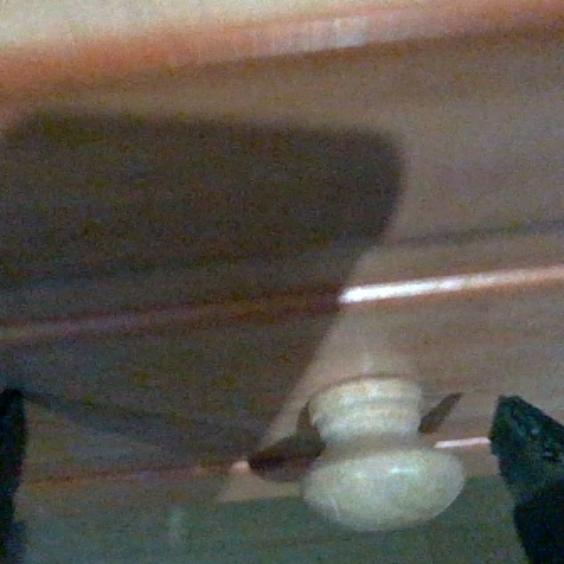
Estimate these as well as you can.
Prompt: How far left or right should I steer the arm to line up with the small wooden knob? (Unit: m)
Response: Something like 0.016 metres right.

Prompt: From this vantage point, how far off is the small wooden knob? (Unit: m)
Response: 0.091 metres from the camera.

